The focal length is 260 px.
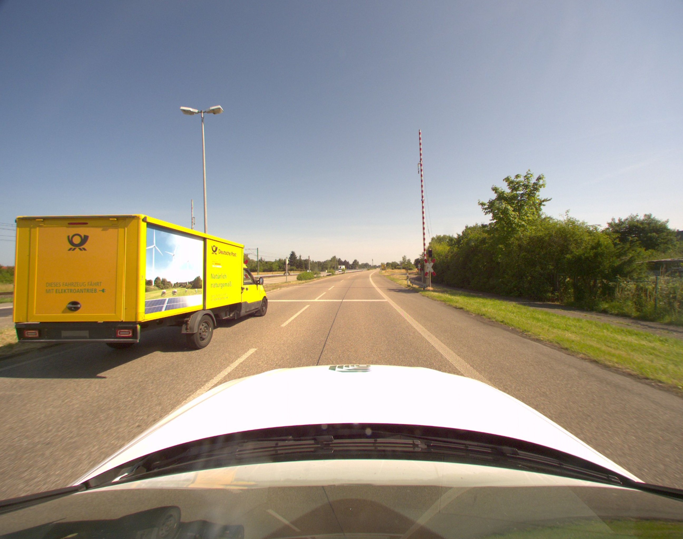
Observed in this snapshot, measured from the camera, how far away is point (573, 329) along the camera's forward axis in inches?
258

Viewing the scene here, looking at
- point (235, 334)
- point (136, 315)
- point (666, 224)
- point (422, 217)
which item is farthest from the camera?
point (666, 224)

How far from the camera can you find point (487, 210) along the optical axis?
650 inches

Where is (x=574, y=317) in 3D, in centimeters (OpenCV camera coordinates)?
(743, 161, 833)

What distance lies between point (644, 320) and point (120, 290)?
13.9 metres

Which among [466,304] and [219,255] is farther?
[466,304]

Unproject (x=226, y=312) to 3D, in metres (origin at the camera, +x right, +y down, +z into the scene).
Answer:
(-2.83, 1.04, 6.02)

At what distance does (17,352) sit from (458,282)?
77.9 feet

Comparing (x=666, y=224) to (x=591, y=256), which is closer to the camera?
(x=591, y=256)

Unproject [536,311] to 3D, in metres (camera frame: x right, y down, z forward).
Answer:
(7.30, 1.64, 9.84)

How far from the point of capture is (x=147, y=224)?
362 cm

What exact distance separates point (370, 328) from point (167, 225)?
4.82 m

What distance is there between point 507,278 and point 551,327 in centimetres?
1006

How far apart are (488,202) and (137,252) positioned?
1762 cm

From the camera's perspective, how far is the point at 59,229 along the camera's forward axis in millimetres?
2551

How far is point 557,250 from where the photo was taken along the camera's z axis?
13319 millimetres

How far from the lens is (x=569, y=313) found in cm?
994

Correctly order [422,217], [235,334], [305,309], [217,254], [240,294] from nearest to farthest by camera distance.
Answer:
[217,254], [235,334], [240,294], [305,309], [422,217]

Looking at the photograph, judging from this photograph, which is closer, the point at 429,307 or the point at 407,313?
the point at 407,313

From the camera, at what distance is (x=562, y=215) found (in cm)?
1314

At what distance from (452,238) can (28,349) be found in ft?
256

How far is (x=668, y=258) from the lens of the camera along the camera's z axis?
20.7 m

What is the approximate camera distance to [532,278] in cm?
1493
